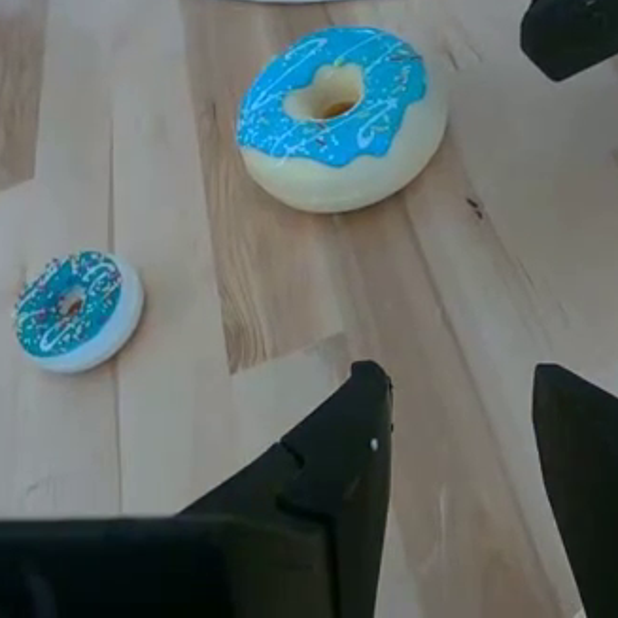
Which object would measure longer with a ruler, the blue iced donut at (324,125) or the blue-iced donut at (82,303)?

the blue iced donut

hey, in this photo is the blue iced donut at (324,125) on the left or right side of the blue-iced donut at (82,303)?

right

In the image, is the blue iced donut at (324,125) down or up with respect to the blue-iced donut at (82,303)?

up

